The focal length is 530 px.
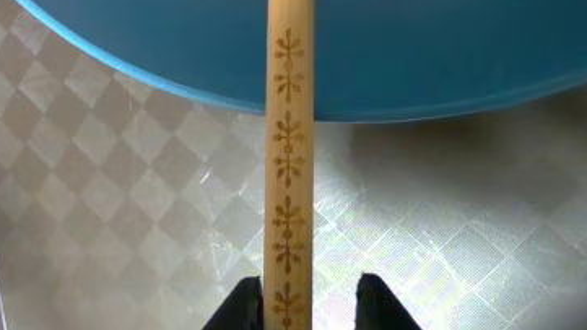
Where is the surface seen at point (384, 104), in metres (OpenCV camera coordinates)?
(0.015, -0.010, 0.084)

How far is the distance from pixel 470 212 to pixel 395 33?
0.053 metres

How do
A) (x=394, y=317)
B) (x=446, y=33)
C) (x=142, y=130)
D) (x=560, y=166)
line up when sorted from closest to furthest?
(x=394, y=317), (x=446, y=33), (x=560, y=166), (x=142, y=130)

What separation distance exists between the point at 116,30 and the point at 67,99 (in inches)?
2.68

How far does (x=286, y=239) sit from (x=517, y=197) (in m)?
0.071

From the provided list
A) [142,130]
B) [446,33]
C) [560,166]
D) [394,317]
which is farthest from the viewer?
[142,130]

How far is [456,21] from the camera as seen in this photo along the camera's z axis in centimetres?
10.0

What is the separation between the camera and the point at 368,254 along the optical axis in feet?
0.465

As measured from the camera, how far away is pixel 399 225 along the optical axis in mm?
138

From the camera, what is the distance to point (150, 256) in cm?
16.2

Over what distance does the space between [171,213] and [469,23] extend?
3.92 inches

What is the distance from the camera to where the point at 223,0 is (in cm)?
11.9

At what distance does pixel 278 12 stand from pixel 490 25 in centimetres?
3.9

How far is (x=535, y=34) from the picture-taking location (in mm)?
86

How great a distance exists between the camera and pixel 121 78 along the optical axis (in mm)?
153

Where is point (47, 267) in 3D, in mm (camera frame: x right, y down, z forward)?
(-80, 33, 174)

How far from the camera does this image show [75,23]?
100 millimetres

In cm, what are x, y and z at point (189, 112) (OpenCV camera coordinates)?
(-2.9, -1.5, 14.9)

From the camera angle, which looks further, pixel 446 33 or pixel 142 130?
pixel 142 130

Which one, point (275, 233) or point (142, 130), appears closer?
point (275, 233)

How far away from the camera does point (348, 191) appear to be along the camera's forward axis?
140 millimetres

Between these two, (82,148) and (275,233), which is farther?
(82,148)

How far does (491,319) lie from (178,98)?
10.2 cm
